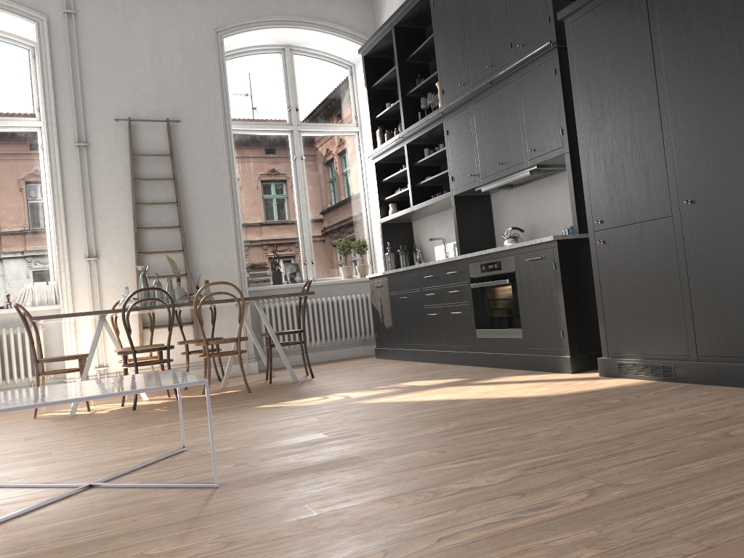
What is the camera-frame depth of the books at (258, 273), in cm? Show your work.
Edge pixels: (247, 273), (270, 273)
Actual span across the line of sight ≈ 26.2 cm
Span in the image = 270 − 247 = 23 px
Focal length ≈ 640 px
Depth = focal length × actual span / span in the image = 640 × 26.2 / 23 = 729.0 cm
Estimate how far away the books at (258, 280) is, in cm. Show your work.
Edge pixels: (247, 281), (271, 280)
Actual span across the line of sight ≈ 27.0 cm
Span in the image = √((271 − 247)² + (281 − 280)²) = 24 px
Depth = focal length × actual span / span in the image = 640 × 27.0 / 24 = 720.0 cm
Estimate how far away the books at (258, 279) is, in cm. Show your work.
Edge pixels: (247, 278), (271, 278)
Actual span across the line of sight ≈ 27.4 cm
Span in the image = 271 − 247 = 24 px
Depth = focal length × actual span / span in the image = 640 × 27.4 / 24 = 730.7 cm
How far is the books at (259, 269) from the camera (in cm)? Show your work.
Edge pixels: (247, 269), (269, 269)
Actual span across the line of sight ≈ 26.0 cm
Span in the image = 269 − 247 = 22 px
Depth = focal length × actual span / span in the image = 640 × 26.0 / 22 = 756.4 cm
